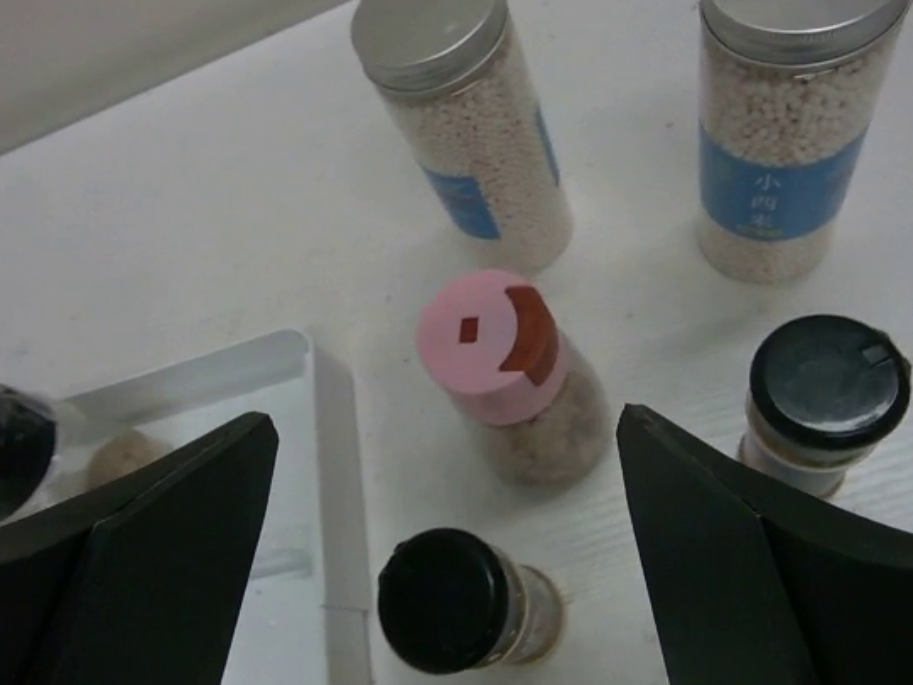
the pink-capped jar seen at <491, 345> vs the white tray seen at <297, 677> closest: the pink-capped jar
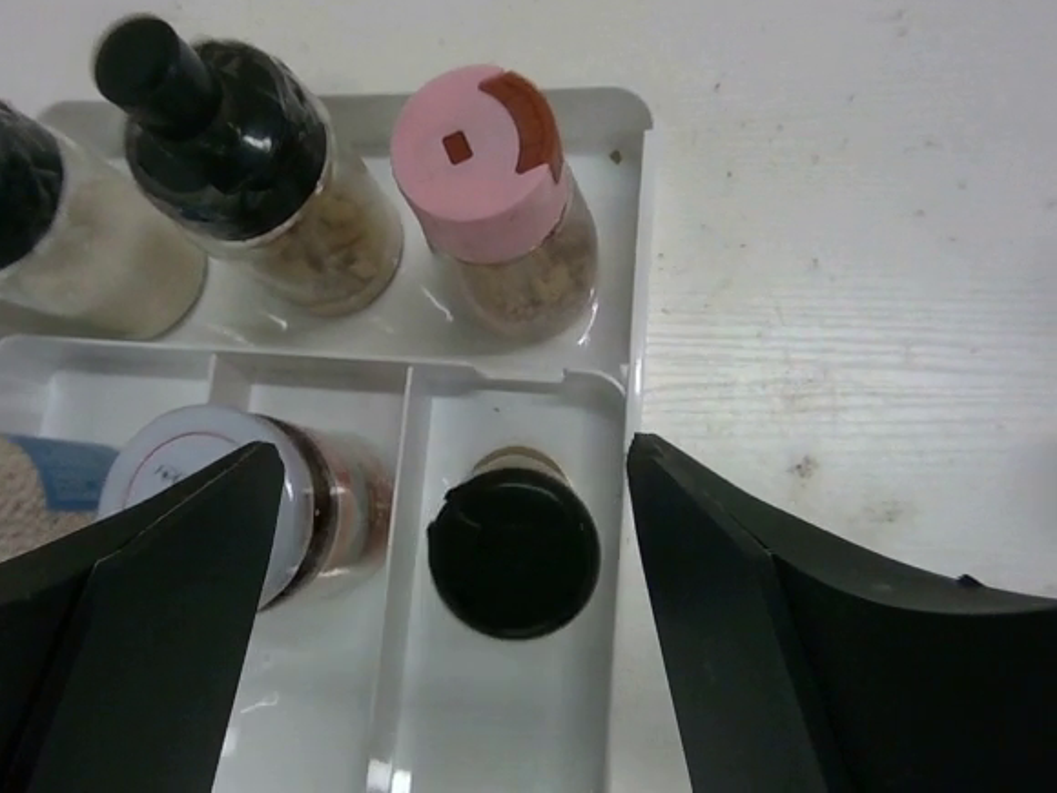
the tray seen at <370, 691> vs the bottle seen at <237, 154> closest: the bottle
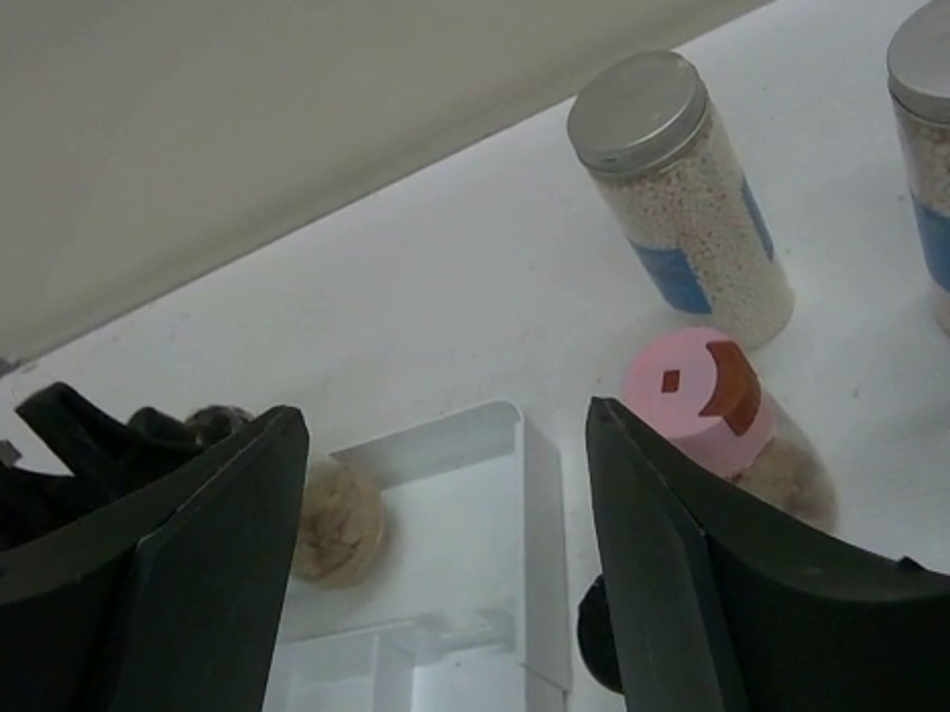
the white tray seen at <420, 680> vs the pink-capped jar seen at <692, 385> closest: the pink-capped jar
